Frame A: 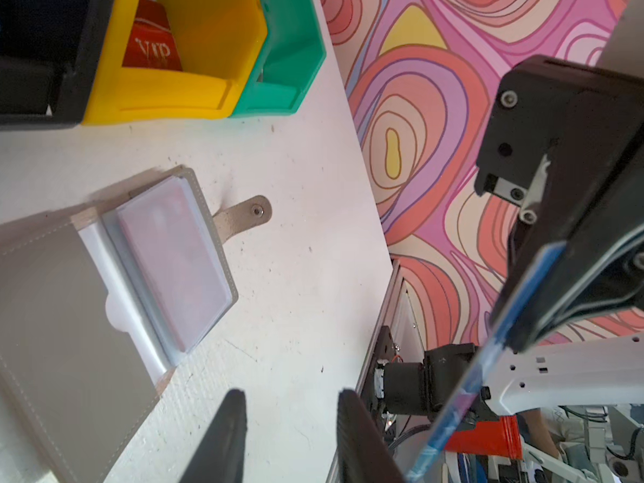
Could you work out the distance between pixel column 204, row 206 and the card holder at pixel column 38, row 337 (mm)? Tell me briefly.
About 136 millimeters apart.

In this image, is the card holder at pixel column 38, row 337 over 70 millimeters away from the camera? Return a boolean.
True

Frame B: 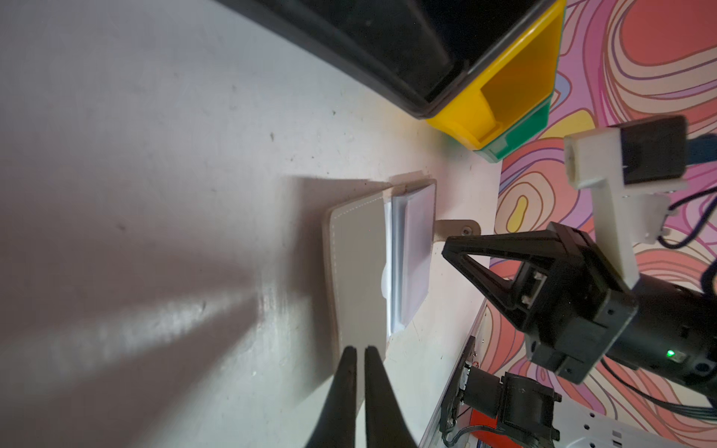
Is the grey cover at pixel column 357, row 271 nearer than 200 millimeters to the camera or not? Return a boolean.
True

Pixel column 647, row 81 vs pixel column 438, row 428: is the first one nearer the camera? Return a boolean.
False

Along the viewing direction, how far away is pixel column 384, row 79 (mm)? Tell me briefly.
89 millimeters, roughly.

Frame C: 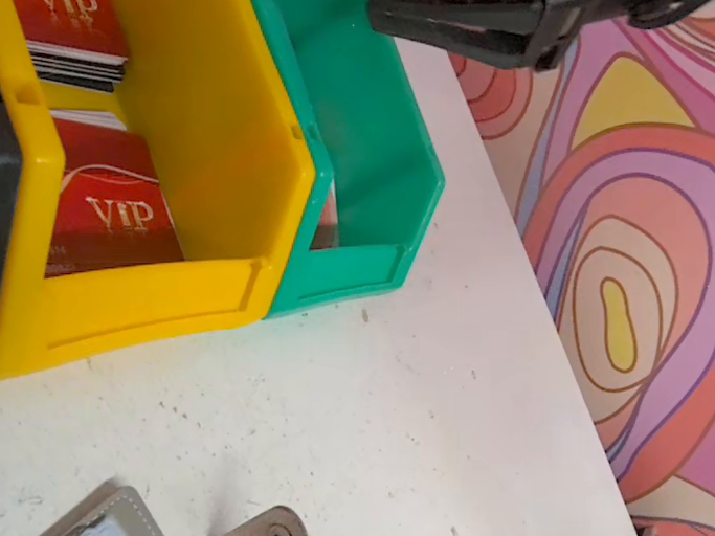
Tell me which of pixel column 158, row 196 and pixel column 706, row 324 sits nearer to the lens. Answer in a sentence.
That would be pixel column 158, row 196.

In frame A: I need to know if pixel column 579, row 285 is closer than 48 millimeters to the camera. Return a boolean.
False

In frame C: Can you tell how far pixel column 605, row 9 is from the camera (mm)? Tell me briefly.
About 344 millimeters from the camera.

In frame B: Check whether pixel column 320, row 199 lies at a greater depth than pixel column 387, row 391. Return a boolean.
True

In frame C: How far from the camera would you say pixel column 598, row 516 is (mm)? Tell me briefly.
Approximately 606 millimeters.

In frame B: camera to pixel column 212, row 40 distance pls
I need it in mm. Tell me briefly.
69 millimeters.

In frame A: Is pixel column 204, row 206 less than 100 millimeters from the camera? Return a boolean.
False

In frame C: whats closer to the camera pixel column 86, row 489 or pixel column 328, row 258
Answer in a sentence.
Pixel column 86, row 489 is closer to the camera.

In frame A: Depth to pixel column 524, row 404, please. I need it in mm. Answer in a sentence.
It's 427 millimeters away.

